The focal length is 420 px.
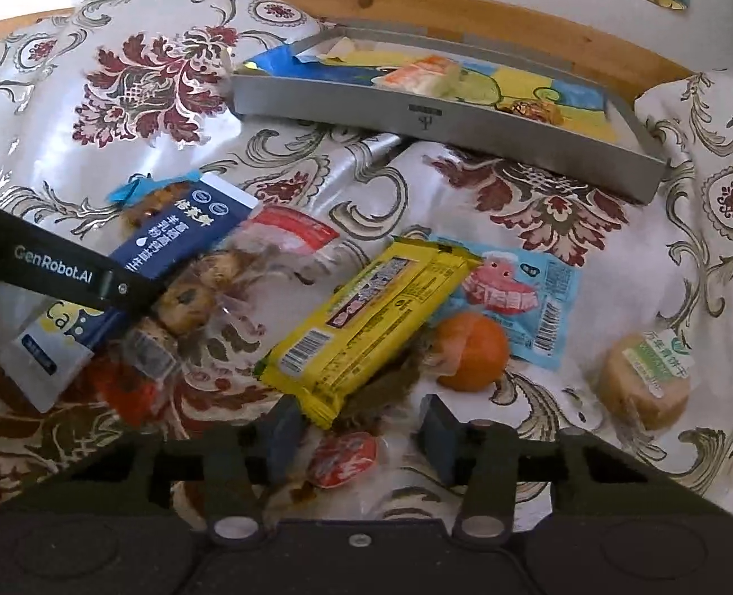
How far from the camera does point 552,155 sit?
26.1cm

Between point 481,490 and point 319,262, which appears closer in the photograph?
point 481,490

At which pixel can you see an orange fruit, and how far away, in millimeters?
(471, 351), 179 millimeters

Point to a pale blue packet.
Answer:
[525,300]

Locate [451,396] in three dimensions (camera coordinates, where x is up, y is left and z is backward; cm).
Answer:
(-4.3, -3.7, -17.8)

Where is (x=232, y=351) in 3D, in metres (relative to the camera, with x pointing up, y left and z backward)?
(-0.026, 0.064, -0.194)

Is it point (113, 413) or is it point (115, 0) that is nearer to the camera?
point (113, 413)

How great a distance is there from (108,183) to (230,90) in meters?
0.143

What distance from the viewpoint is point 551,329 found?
8.14 inches

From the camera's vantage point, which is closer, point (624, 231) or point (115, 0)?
point (624, 231)

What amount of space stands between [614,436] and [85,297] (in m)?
0.223

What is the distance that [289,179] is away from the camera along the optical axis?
0.899 ft

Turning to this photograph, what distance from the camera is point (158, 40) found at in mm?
324

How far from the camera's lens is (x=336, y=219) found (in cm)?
23.6

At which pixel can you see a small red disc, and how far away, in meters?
(345, 460), 0.135 meters

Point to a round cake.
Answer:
[643, 376]

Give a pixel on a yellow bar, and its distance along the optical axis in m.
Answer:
(373, 311), 0.186 m

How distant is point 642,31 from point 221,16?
0.542 m

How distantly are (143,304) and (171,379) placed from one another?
0.036 metres

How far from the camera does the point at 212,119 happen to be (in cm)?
31.4

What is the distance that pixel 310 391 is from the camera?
16.4 centimetres

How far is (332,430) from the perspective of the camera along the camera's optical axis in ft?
0.487
